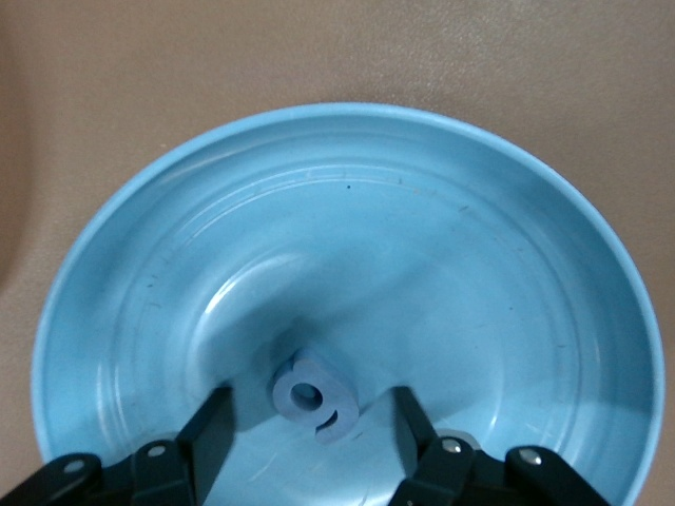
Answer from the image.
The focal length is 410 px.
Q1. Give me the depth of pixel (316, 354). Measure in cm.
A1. around 14.7 centimetres

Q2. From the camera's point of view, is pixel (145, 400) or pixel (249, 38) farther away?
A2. pixel (145, 400)

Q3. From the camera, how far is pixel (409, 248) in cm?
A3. around 13.8 centimetres

